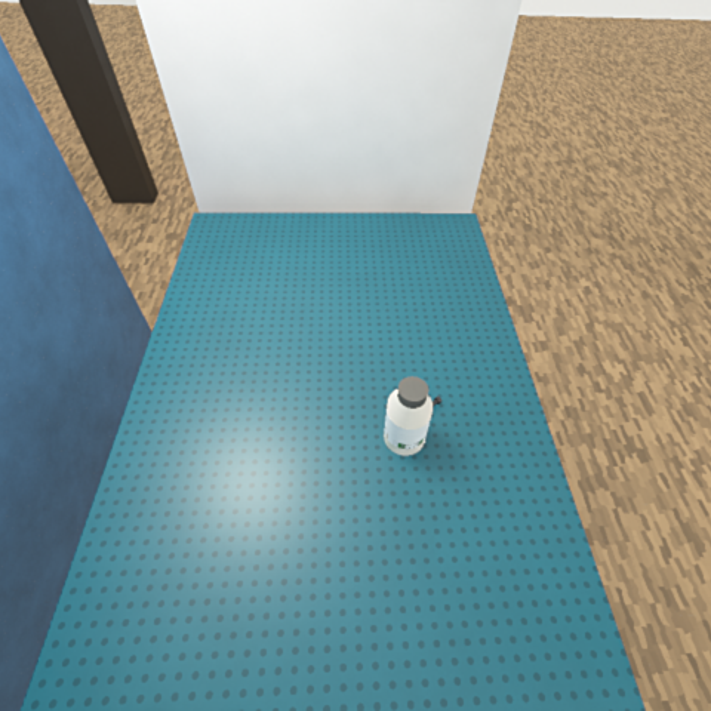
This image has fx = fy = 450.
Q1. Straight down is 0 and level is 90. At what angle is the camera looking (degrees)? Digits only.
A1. 39

